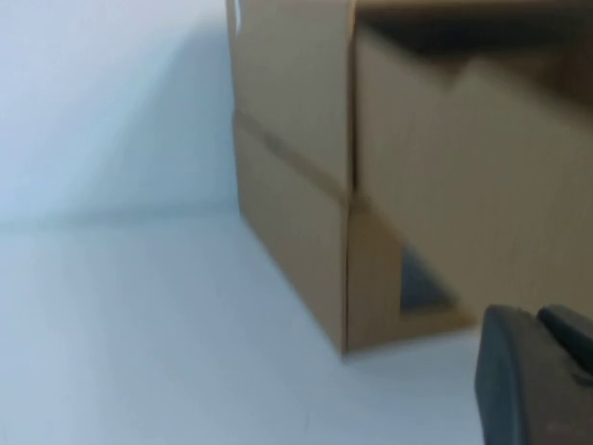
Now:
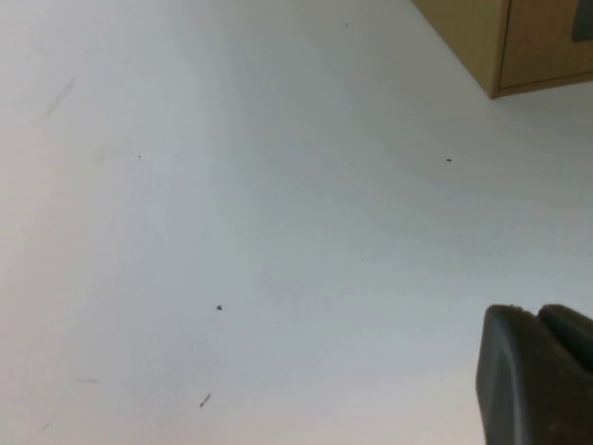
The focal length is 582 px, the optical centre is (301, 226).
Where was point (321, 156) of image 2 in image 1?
[189, 426]
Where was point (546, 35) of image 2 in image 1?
[379, 308]
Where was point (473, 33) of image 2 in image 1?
[324, 301]
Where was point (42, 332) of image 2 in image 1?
out of view
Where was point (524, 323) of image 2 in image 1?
on the gripper
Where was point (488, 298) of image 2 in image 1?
out of view
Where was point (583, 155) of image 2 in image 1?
[419, 417]
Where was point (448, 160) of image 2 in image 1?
[306, 426]
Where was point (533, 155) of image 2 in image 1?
[378, 418]
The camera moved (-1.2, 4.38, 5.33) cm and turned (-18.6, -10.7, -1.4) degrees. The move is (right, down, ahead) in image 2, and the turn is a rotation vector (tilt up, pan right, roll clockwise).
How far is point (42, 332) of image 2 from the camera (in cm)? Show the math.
In image 1: out of view, so can't triangulate
Depth by eye ≈ 28.9 cm
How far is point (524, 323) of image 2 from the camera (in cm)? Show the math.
In image 1: it moves with the camera, so can't triangulate
Depth by eye ≈ 10.7 cm
